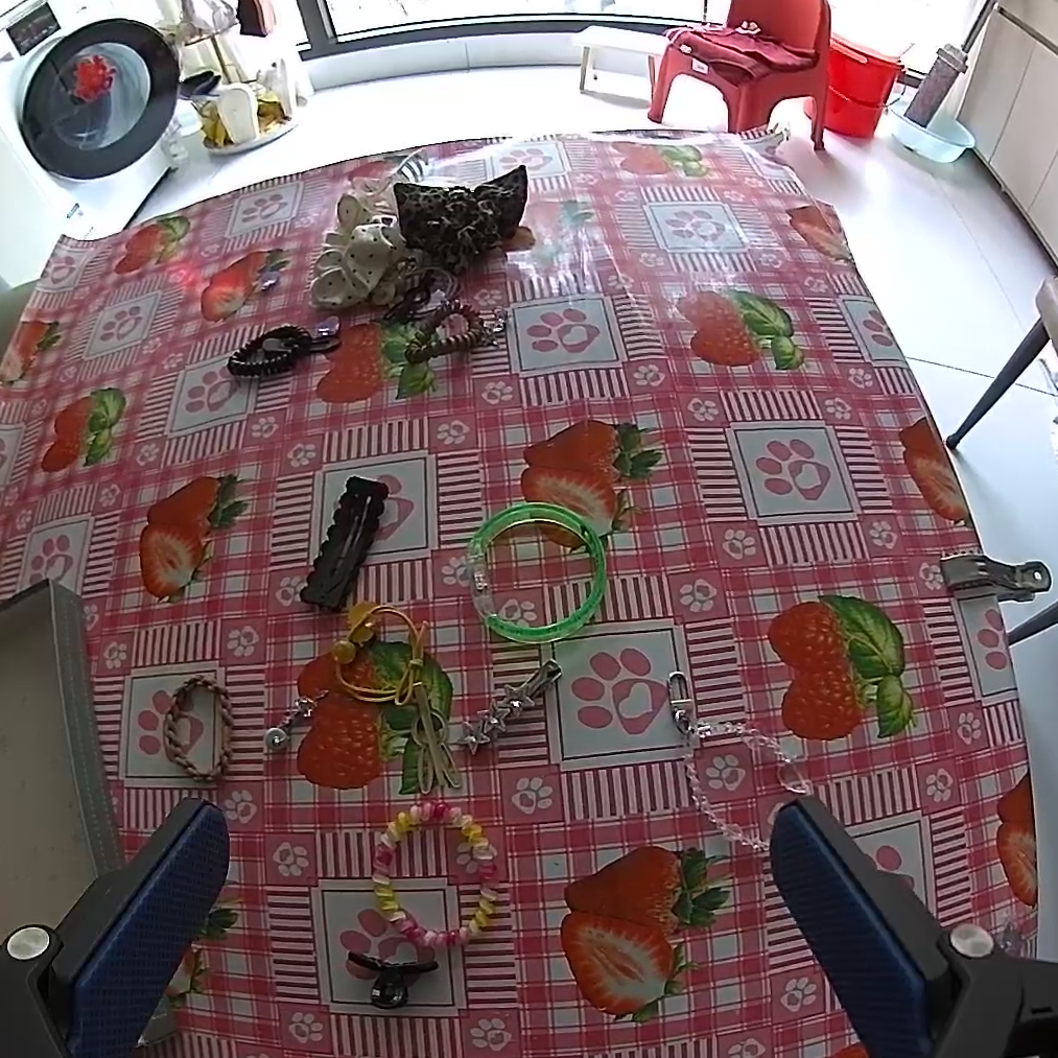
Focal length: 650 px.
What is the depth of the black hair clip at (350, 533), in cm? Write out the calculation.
Actual span ≈ 8.0 cm
Opposite edges: (320, 607), (372, 480)
Apparent span = √((372 − 320)² + (607 − 480)²) = 137 px
Depth = focal length × actual span / apparent span = 650 × 8.0 / 137 = 38.0 cm
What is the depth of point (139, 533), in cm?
38.9
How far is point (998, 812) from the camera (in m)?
0.276
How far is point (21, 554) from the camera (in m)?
0.399
